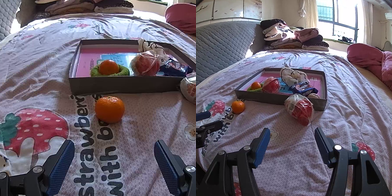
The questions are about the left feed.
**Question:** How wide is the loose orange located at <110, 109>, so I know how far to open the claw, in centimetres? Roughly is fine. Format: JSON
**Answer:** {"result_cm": 4}

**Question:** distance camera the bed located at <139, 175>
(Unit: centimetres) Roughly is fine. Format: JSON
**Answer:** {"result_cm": 14}

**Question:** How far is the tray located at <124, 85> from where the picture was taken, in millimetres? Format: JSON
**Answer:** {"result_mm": 233}

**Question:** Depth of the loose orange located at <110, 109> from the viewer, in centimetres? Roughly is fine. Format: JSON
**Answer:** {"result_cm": 18}

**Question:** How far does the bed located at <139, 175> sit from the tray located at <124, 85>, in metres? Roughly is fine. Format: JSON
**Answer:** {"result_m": 0.15}

